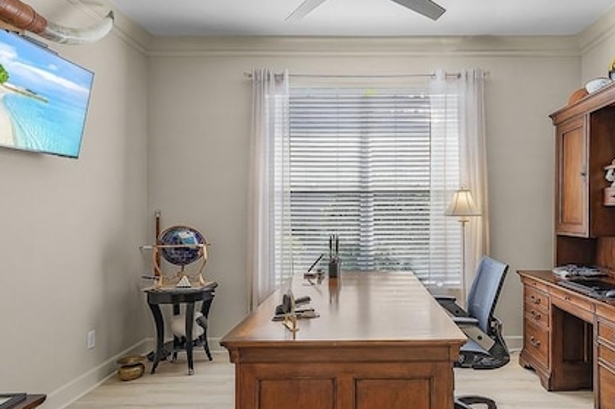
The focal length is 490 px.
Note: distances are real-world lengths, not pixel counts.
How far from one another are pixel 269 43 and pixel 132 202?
190cm

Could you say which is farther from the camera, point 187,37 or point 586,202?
point 187,37

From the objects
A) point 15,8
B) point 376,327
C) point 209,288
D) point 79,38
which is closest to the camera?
point 376,327

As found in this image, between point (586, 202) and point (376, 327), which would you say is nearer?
point (376, 327)

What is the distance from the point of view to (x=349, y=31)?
450cm

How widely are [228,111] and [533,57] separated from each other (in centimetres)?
290

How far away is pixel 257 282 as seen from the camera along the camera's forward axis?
4559 millimetres

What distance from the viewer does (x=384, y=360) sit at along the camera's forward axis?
1.86 meters

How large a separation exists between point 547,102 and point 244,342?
389cm

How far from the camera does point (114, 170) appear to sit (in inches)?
168

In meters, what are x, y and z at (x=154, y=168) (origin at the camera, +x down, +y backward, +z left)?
(-0.32, -4.87, 1.41)

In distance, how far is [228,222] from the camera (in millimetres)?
4759

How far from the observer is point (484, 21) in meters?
4.15

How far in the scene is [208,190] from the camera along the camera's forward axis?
4.80 m

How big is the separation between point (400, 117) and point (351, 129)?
0.48 metres

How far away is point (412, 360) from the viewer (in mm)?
1848

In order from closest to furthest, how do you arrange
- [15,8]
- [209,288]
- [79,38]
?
[15,8] → [79,38] → [209,288]

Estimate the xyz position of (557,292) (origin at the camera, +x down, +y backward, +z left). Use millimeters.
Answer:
(624, -3276, -1770)

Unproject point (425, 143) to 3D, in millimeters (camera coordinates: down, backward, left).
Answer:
(-565, -4556, -1117)

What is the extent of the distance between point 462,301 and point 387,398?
9.01ft

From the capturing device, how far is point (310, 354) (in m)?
1.88

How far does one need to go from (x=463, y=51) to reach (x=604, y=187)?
6.31 feet
